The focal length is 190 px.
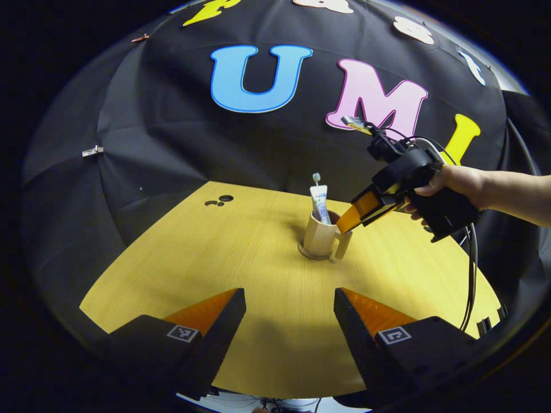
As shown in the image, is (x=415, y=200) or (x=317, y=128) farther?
(x=317, y=128)

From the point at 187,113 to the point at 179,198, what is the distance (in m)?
0.375

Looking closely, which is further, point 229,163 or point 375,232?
point 229,163

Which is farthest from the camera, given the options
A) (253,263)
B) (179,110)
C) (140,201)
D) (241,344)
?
(140,201)

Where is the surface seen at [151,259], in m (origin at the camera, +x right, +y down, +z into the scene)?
(-0.281, 0.131, 0.329)

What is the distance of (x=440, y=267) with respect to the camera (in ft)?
1.228

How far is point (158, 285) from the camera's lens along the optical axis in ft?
0.896

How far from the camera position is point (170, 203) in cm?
64.8

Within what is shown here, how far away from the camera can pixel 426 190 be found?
0.619 ft

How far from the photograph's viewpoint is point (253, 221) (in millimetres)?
537

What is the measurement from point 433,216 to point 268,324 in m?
0.319

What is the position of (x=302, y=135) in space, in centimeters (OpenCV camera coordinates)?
(8.4, -27.1, 56.5)

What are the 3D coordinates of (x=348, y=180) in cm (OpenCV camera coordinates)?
(28.1, -11.4, 66.3)

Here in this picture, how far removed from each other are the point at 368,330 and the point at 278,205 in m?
0.580

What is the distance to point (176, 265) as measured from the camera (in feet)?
1.100

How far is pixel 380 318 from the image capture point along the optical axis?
84 mm

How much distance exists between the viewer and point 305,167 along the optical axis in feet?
2.159

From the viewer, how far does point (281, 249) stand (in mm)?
438

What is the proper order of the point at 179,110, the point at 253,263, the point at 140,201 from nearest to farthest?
1. the point at 253,263
2. the point at 179,110
3. the point at 140,201

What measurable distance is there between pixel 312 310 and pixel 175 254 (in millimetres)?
319

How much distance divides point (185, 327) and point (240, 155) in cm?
64.6

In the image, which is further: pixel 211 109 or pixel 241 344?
pixel 211 109

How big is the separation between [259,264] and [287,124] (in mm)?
479
